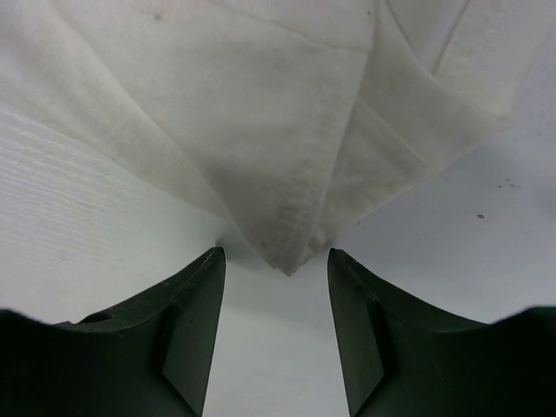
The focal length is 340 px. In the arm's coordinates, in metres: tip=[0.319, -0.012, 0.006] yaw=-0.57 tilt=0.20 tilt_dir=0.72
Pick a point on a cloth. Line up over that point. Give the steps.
Cloth: at (284, 116)
Going straight down, the gripper lands at: (275, 254)
Offset right in the image ~ 0.004 m
Offset up in the image ~ 0.064 m
Image right, in the arm's axes = (cos(yaw), sin(yaw)) = (cos(-0.57), sin(-0.57)) = (0.842, -0.540)
Image up, in the arm's axes = (-sin(yaw), cos(yaw)) = (0.540, 0.842)
Move = offset right * image right + offset up * image up = 0.004 * (0.842, -0.540) + 0.064 * (0.540, 0.842) = (0.038, 0.052) m
New position = tip + move = (0.319, -0.012) + (0.038, 0.052) = (0.357, 0.040) m
Distance to move = sqrt(0.038**2 + 0.052**2) = 0.064 m
Lined up before moving (within 0.02 m)? 0.064 >= 0.02, so no
